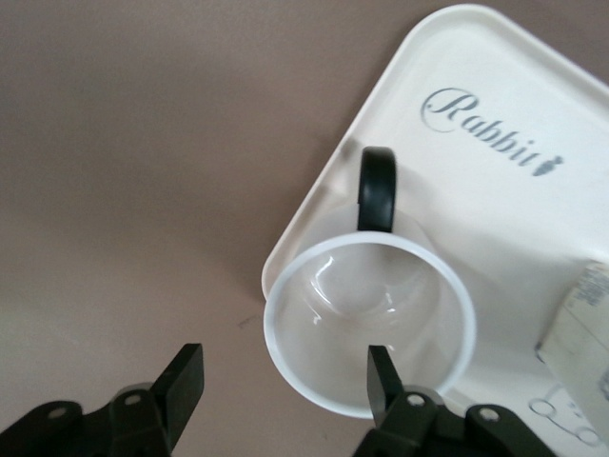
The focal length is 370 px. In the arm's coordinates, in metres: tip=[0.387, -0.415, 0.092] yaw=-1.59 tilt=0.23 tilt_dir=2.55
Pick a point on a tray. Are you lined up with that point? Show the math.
Tray: pixel (493, 124)
Spot straight below the gripper: (295, 333)
Offset right in the image ≈ 0.109 m
Offset up in the image ≈ 0.105 m
Image right, in the arm's axes = (cos(yaw), sin(yaw)) = (cos(-1.59), sin(-1.59)) = (-0.019, -1.000)
Image up, in the arm's axes = (-sin(yaw), cos(yaw)) = (1.000, -0.019)
Move = offset right * image right + offset up * image up = 0.109 * (-0.019, -1.000) + 0.105 * (1.000, -0.019) = (0.103, -0.111) m
Goal = tip + move = (0.387, -0.415) + (0.103, -0.111) = (0.490, -0.526) m
Length of the move = sqrt(0.103^2 + (-0.111)^2) = 0.151 m
Lined up (within 0.02 m)? 0.151 >= 0.02, so no
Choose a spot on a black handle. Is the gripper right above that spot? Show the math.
Black handle: pixel (377, 173)
Spot straight below the gripper: (295, 333)
Offset right in the image ≈ 0.039 m
Offset up in the image ≈ 0.085 m
Image right, in the arm's axes = (cos(yaw), sin(yaw)) = (cos(-1.59), sin(-1.59)) = (-0.019, -1.000)
Image up, in the arm's axes = (-sin(yaw), cos(yaw)) = (1.000, -0.019)
Move = offset right * image right + offset up * image up = 0.039 * (-0.019, -1.000) + 0.085 * (1.000, -0.019) = (0.084, -0.041) m
Goal = tip + move = (0.387, -0.415) + (0.084, -0.041) = (0.471, -0.456) m
Length of the move = sqrt(0.084^2 + (-0.041)^2) = 0.093 m
Lined up (within 0.02 m)? 0.093 >= 0.02, so no
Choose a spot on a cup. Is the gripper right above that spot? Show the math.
Cup: pixel (366, 281)
Spot straight below the gripper: (295, 333)
Offset right in the image ≈ 0.039 m
Offset up in the image ≈ 0.004 m
Image right, in the arm's axes = (cos(yaw), sin(yaw)) = (cos(-1.59), sin(-1.59)) = (-0.019, -1.000)
Image up, in the arm's axes = (-sin(yaw), cos(yaw)) = (1.000, -0.019)
Move = offset right * image right + offset up * image up = 0.039 * (-0.019, -1.000) + 0.004 * (1.000, -0.019) = (0.003, -0.039) m
Goal = tip + move = (0.387, -0.415) + (0.003, -0.039) = (0.390, -0.454) m
Length of the move = sqrt(0.003^2 + (-0.039)^2) = 0.039 m
Lined up (within 0.02 m)? 0.039 >= 0.02, so no
